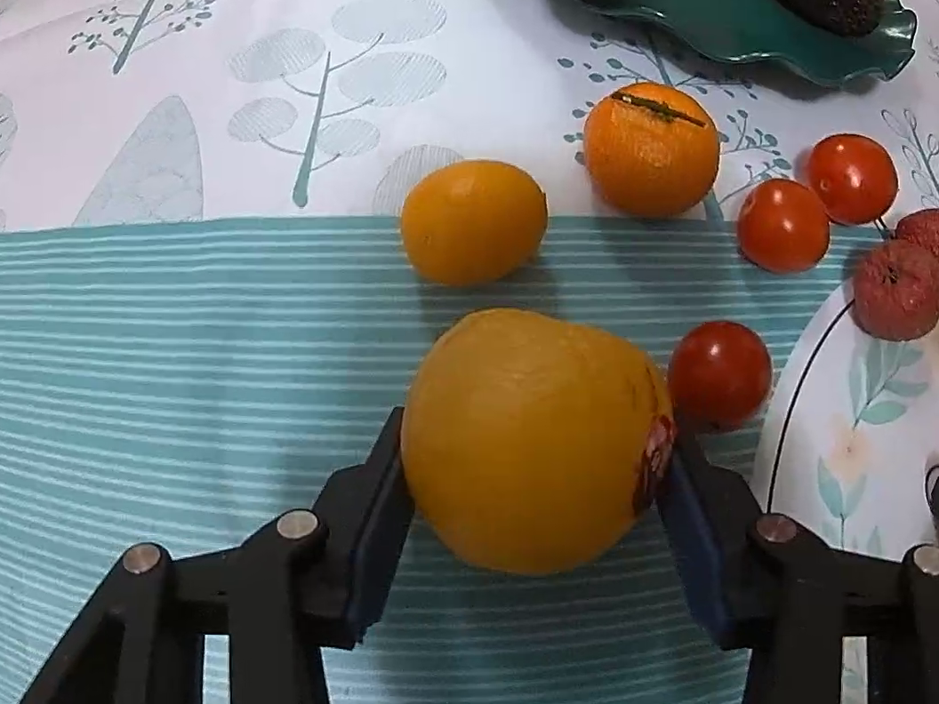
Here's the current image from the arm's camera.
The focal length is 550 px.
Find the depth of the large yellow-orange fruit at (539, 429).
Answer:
roughly 8.5 cm
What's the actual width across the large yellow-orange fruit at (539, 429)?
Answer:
roughly 4.8 cm
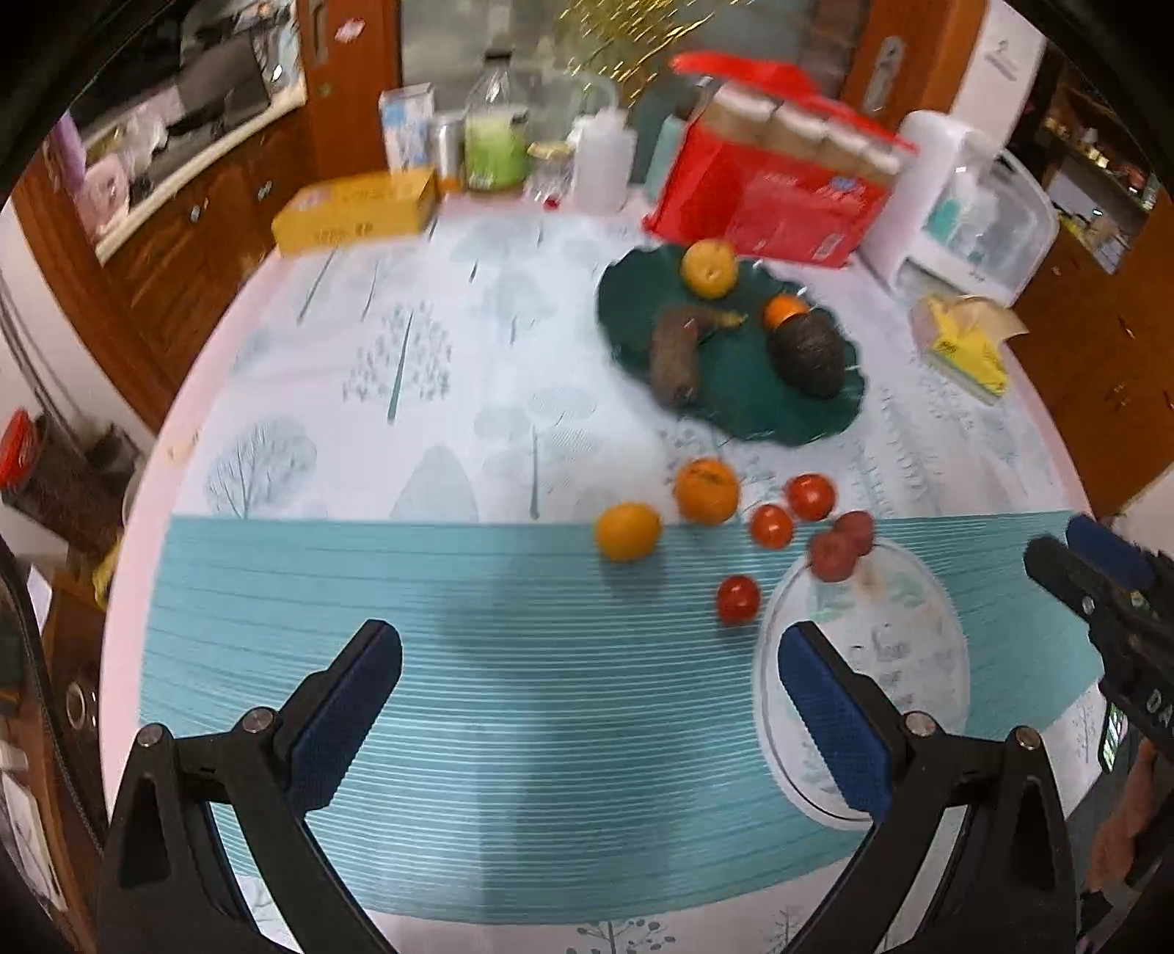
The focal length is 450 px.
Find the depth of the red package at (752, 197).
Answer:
roughly 35.4 cm
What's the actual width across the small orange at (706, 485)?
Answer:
roughly 3.7 cm
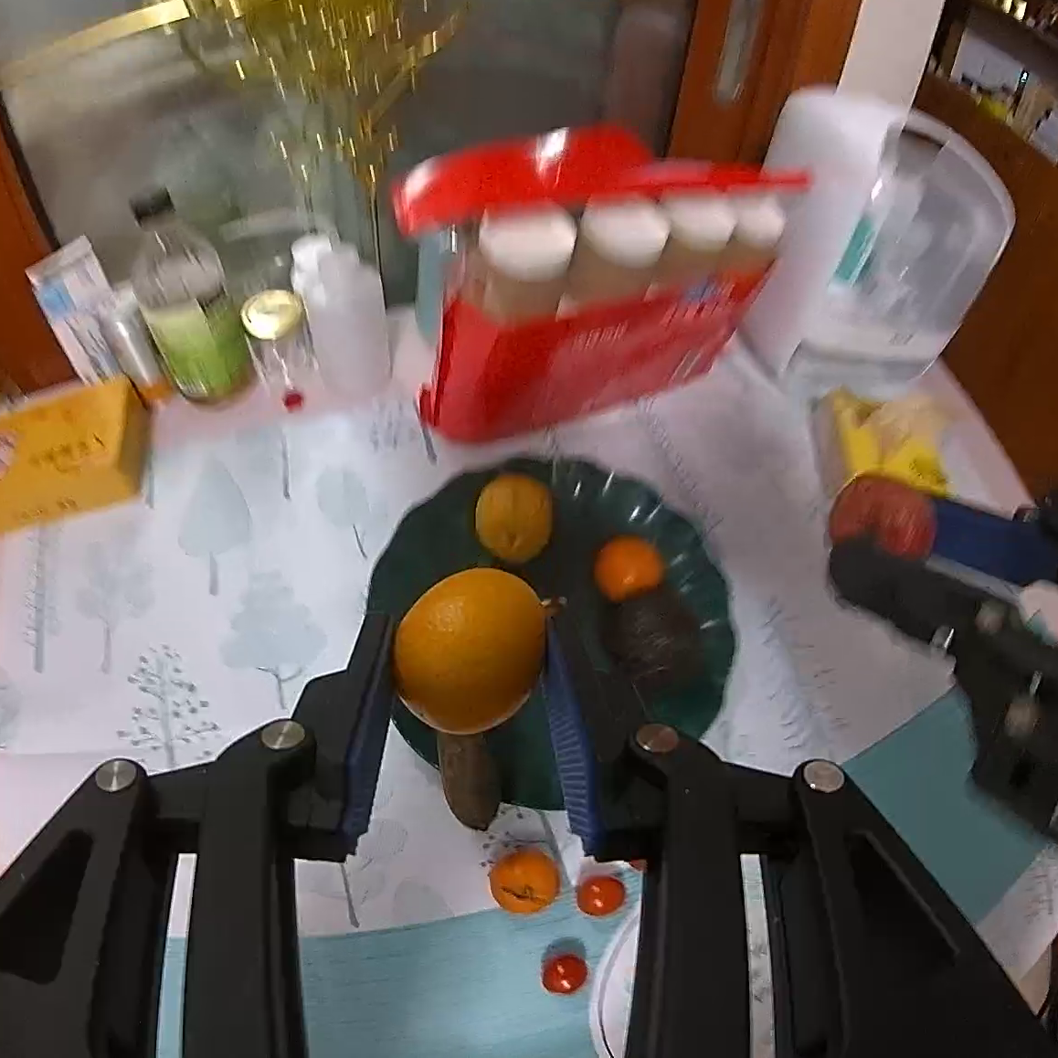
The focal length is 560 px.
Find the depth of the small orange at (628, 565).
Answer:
roughly 34.0 cm
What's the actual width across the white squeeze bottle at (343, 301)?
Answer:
roughly 6.0 cm
